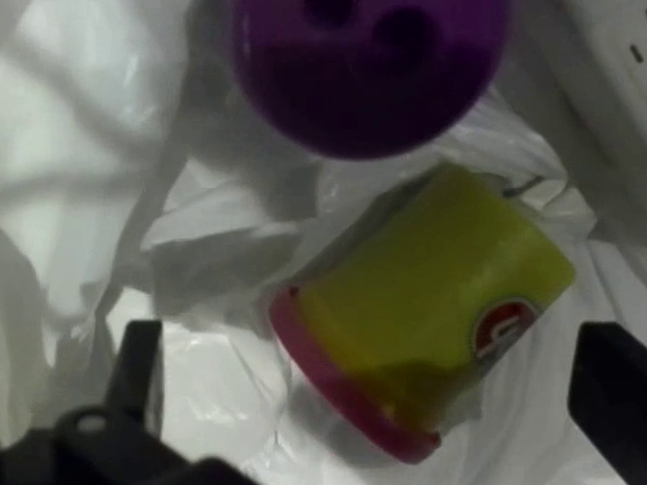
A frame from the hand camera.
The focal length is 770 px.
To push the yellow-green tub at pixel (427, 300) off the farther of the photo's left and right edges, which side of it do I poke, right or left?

Right.

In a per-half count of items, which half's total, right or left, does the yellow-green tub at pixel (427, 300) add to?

Right.

